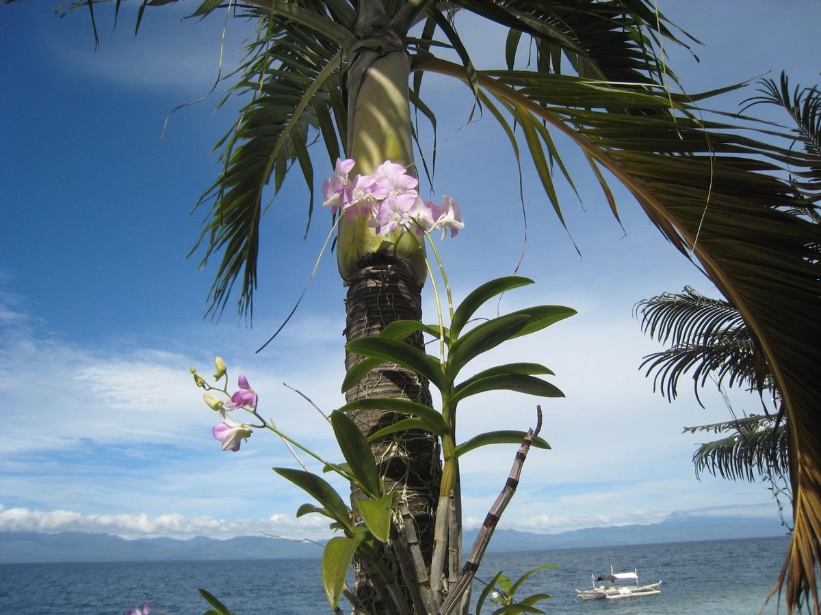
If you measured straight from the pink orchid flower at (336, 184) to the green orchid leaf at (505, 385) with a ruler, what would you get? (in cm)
Close to 44.9 centimeters.
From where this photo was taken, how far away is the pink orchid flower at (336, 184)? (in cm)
121.3 centimeters, roughly.
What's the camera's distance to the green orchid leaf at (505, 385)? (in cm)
About 107.1 centimeters from the camera.
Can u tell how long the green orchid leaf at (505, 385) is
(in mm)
153 millimeters, roughly.
